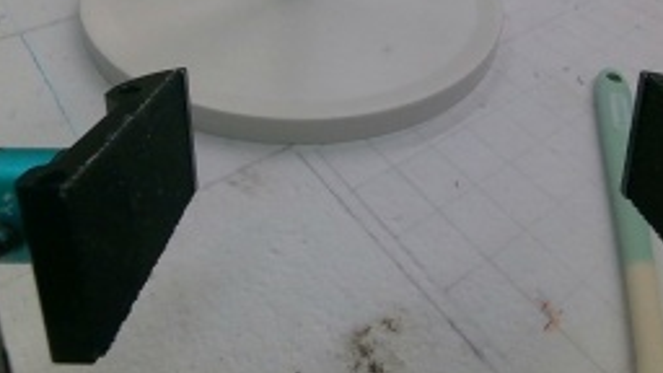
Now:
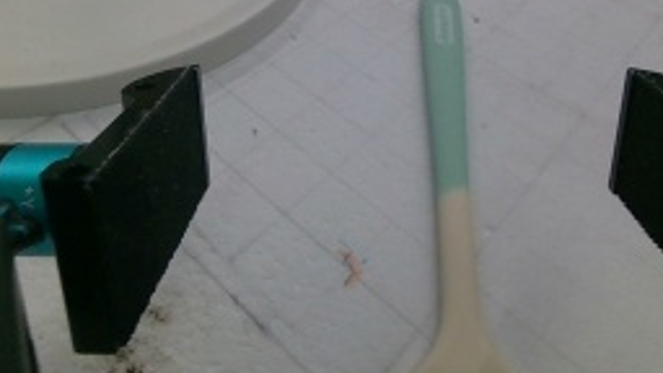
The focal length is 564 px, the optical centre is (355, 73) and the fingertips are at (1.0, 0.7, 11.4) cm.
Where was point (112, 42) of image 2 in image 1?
[338, 91]
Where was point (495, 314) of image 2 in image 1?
out of view
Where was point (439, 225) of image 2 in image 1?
[627, 292]
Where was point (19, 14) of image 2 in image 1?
[262, 58]
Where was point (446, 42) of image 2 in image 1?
[623, 128]
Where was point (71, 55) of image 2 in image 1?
[307, 98]
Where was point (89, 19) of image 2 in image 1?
[317, 69]
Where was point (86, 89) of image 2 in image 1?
[316, 127]
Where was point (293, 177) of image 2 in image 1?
[493, 228]
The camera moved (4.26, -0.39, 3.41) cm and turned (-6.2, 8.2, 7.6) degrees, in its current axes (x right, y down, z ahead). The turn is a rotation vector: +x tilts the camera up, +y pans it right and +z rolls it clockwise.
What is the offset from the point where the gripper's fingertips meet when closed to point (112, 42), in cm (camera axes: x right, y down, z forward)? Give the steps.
Match in image 1: (338, 91)
Lens distortion: small
With the camera's turn undone = (338, 91) rotated by (6.2, -8.2, -7.6) degrees = (255, 37)
Shift in x = 255 - 112 = 143 px
Pixels from centre = 255 - 355 = -100 px
Depth = (focal length * move right - pixels from centre * move ahead) / shift = (564 * 4.26 - (-100) * 3.41) / 143 = (2402.64 - (-341)) / 143 = 2743.64 / 143 = 19.2 cm
Right of the camera = (x - centre x) * depth / focal length = (112 - 355) * 19.2 / 564 = -8.3 cm
Down from the camera = (y - centre y) * depth / focal length = (42 - 73) * 19.2 / 564 = -1.1 cm
Offset = (right, down, depth) - fingertips = (-8.3, -1.1, 19.2) - (1.0, 0.7, 11.4) = (-9.3, -1.8, 7.8) cm
If I closed now, would that point be between the fingertips? no
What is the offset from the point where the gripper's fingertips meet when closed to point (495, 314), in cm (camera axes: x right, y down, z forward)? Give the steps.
Match in image 1: out of view, so can't triangulate
Depth ~ 14.3 cm
Right of the camera = (x - centre x) * depth / focal length = (495 - 355) * 14.3 / 564 = 3.5 cm
Down from the camera = (y - centre y) * depth / focal length = (314 - 73) * 14.3 / 564 = 6.1 cm
Offset = (right, down, depth) - fingertips = (3.5, 6.1, 14.3) - (1.0, 0.7, 11.4) = (2.5, 5.4, 2.9) cm
If I closed now, would that point be between the fingertips? no
